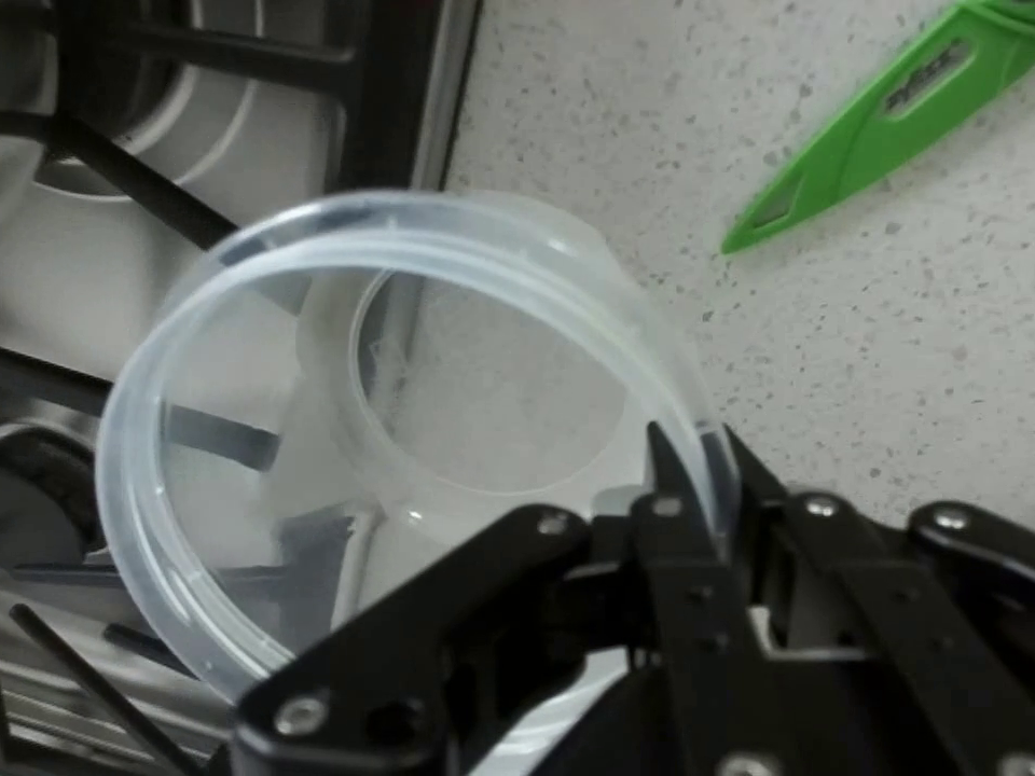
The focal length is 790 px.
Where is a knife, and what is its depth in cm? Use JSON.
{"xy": [994, 36], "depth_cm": 20.5}
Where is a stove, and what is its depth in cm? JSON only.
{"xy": [247, 106], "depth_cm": 25.5}
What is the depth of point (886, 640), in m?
0.09
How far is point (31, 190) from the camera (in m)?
0.28
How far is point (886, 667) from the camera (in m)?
0.09
